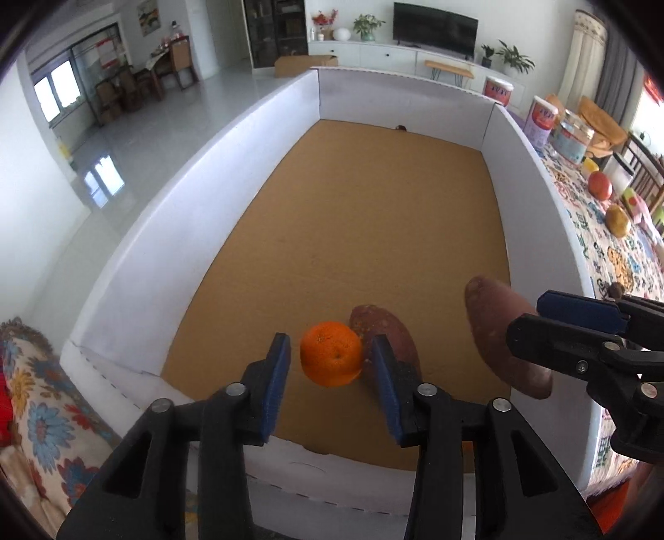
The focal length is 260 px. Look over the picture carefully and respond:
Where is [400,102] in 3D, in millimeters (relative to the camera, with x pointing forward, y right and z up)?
(324, 113, 270)

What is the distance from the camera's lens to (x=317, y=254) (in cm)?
23.3

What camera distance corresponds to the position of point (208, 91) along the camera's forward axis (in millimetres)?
2272

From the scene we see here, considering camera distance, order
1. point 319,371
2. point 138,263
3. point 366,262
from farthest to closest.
point 366,262, point 138,263, point 319,371

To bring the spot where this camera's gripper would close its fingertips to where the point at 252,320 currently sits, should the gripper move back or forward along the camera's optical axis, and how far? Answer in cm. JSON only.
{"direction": "forward", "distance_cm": 6.9}

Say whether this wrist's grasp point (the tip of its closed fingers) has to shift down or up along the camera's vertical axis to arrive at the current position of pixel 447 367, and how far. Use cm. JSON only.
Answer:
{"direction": "down", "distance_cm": 3.8}

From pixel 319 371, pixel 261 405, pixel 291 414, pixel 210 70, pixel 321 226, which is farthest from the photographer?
pixel 210 70

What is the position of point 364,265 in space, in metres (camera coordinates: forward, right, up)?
(0.226, 0.032, 0.008)

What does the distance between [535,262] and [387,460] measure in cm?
19.7

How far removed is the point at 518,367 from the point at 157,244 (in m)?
0.227

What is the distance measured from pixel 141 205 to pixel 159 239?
1472 mm

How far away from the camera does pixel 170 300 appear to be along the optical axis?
0.594 ft

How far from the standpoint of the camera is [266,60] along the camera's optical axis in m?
2.260

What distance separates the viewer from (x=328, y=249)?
0.236 meters

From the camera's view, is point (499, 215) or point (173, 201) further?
point (499, 215)

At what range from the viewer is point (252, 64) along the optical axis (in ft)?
7.681

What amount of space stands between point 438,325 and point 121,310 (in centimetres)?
23.7

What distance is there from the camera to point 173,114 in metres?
1.983

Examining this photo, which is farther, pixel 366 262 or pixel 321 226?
pixel 321 226

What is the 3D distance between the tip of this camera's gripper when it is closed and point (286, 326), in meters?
0.075

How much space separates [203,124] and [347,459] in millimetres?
2331

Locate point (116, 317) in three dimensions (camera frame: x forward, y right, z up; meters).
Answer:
(0.123, -0.139, -0.028)

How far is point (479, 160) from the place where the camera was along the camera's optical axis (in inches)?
12.77

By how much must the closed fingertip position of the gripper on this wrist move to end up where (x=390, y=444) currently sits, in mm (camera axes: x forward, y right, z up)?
(18, 44, -84)

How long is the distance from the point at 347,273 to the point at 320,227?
0.194 ft

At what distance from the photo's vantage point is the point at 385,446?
5.82 inches
